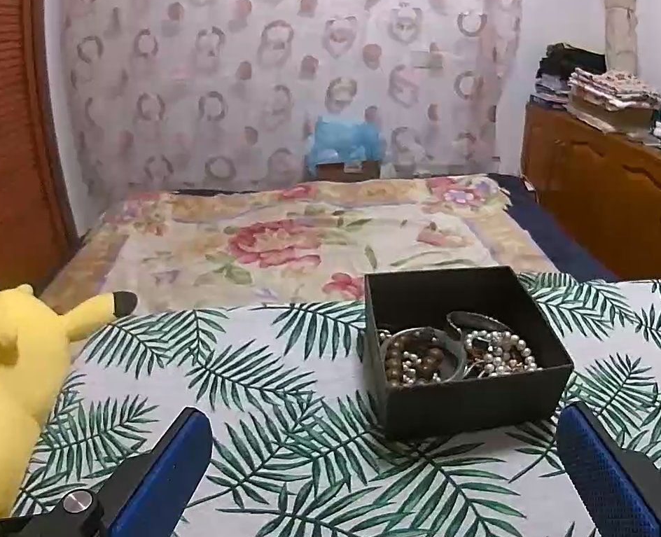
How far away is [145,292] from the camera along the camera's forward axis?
3.126 ft

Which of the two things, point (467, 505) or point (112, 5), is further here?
point (112, 5)

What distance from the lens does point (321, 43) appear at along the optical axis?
1.87m

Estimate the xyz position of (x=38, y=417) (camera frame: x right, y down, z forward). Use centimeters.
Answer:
(-44.8, 21.2, 51.2)

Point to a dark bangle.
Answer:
(453, 351)

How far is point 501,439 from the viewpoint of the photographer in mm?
265

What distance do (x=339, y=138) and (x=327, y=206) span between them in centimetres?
81.4

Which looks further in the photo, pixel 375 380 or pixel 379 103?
pixel 379 103

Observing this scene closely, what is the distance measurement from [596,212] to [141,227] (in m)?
1.76

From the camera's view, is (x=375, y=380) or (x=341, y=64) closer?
(x=375, y=380)

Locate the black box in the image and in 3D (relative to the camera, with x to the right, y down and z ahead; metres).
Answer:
(477,404), at (0.094, 0.088, 0.256)

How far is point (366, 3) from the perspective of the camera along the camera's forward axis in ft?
5.84

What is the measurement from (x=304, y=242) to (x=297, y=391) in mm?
867

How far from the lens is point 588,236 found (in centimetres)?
166.0

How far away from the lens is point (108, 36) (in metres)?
1.70

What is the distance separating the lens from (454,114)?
80.16 inches

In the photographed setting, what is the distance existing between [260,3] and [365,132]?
32.93 inches

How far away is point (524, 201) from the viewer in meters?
1.36

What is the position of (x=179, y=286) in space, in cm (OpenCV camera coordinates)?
(-36.5, 3.9, 99.6)
